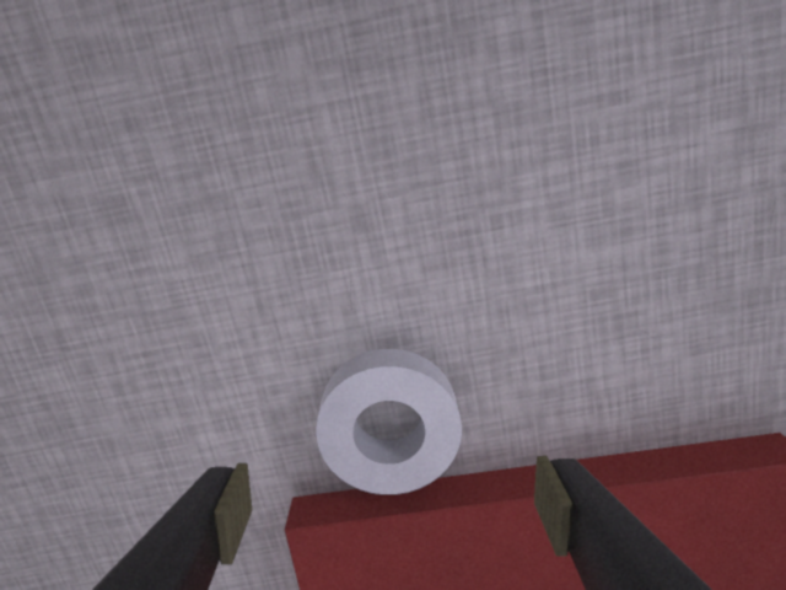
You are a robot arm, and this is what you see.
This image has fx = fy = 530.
The left/right displacement of the surface at x=62, y=216 relative to the tool tip is 14 cm to the left.
The up/down move of the end effector in its own frame that lines it up with the surface at x=62, y=216 is 5 cm up.
Distance from the claw tips to the roll of tape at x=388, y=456 is estimated at 13 cm.
